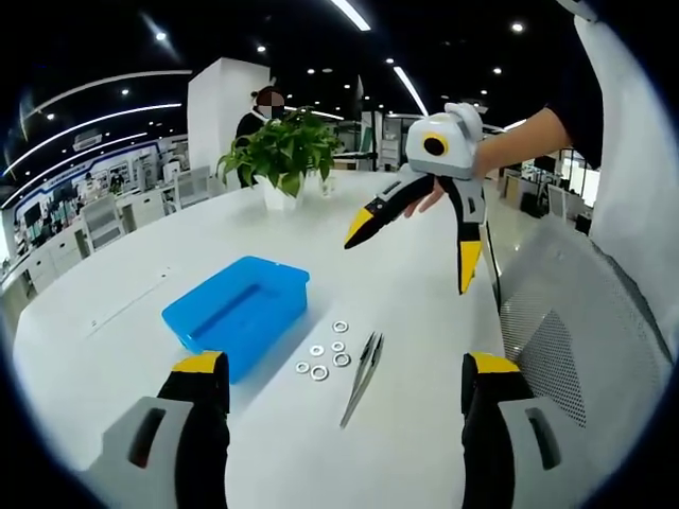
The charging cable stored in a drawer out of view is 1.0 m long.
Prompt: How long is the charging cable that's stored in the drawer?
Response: The charging cable is 1.0 m long.

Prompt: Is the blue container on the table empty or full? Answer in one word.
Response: Empty

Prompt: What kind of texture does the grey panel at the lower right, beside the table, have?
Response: Mesh with tiny holes

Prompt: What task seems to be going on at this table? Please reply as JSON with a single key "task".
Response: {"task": "handling small metal rings, probably with tweezers, using hand-held grippers"}

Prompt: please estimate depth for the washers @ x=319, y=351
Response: 23.3 cm

